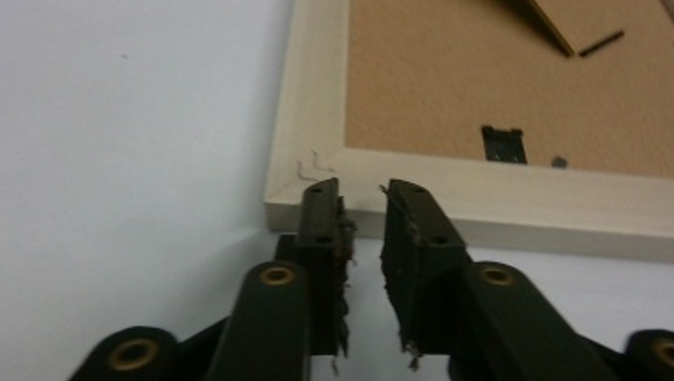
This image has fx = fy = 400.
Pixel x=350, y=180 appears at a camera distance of 4.4 inches.
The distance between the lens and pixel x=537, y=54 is 7.3 inches.
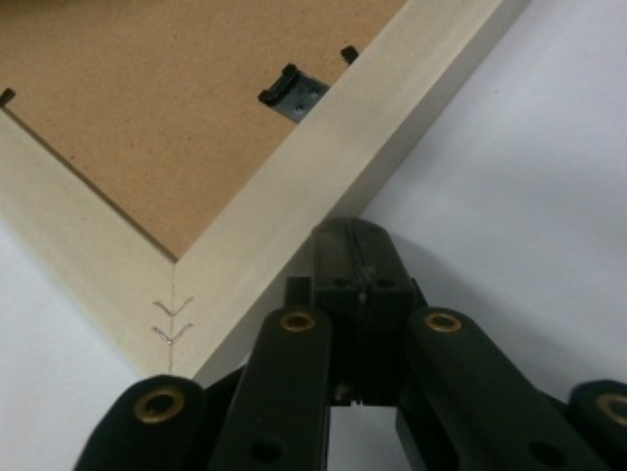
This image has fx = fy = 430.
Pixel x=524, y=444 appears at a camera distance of 1.9 inches.
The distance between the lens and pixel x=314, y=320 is 2.9 inches.
